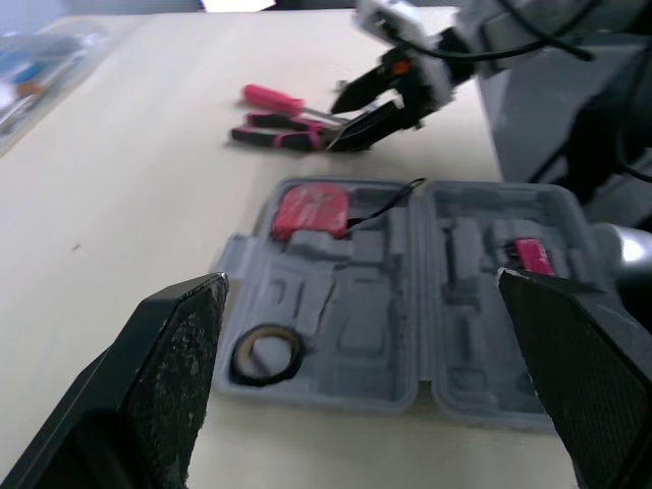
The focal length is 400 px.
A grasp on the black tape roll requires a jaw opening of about 4.1cm.
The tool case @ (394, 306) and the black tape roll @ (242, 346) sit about 9.9cm from each other.
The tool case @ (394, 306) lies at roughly 26.1cm from the camera.
